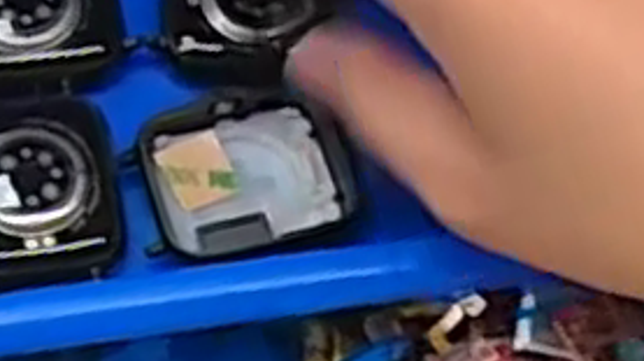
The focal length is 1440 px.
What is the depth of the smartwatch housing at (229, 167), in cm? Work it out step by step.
Endpoints: (128, 160), (353, 160)
Real size ≈ 4.8 cm
Apparent size = 353 - 128 = 225 px
Distance from the camera = focal length × real size / apparent size = 1440 × 4.8 / 225 = 30.7 cm
